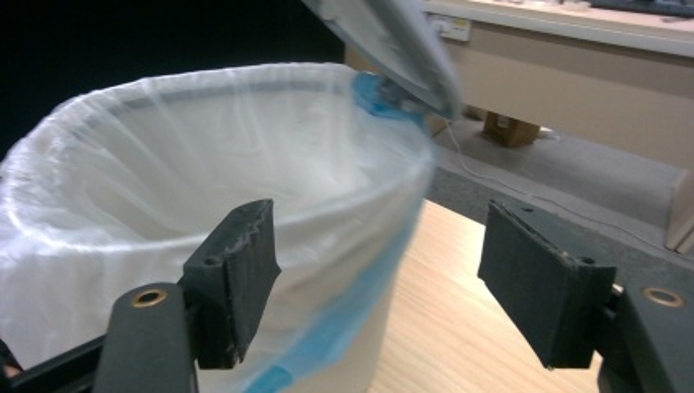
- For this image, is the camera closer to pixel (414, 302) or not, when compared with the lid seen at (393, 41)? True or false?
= false
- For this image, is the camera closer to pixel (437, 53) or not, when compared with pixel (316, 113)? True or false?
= true
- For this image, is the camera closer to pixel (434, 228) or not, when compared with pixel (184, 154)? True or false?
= false
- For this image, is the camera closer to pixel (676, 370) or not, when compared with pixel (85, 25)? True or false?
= true
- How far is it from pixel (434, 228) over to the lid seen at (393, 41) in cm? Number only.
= 34.4
